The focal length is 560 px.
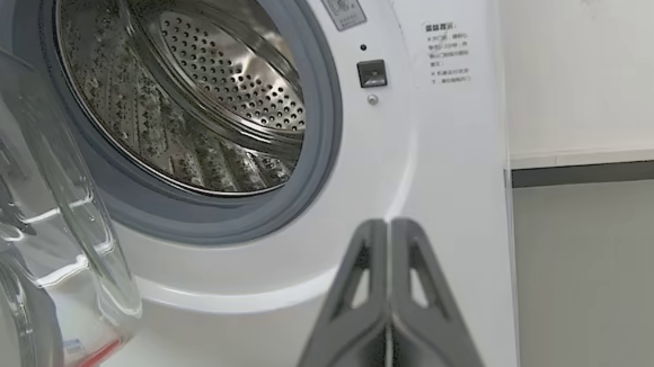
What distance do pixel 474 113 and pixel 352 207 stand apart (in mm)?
155

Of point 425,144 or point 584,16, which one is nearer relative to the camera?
point 425,144

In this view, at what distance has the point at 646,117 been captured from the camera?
3.147ft

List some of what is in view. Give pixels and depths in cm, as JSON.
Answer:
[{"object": "machine", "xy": [427, 176], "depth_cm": 46.2}]

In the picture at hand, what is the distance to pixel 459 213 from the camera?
0.474m

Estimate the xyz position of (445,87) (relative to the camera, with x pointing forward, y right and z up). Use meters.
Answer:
(0.417, 0.089, 0.073)

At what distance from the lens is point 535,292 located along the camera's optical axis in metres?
0.850

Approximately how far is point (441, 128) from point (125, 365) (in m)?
0.526

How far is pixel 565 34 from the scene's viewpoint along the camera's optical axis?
92.7 centimetres

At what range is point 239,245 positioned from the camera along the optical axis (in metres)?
0.587

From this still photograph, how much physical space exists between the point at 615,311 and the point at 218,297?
1.862 ft

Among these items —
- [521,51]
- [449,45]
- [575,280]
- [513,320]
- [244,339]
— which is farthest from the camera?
[521,51]

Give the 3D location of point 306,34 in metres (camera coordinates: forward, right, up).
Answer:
(0.446, -0.016, 0.118)

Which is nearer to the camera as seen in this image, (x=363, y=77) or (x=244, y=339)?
(x=363, y=77)

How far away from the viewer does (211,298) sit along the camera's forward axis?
24.79 inches

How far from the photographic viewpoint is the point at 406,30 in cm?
40.3

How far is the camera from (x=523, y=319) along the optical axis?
810 millimetres

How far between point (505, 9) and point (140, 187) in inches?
26.03
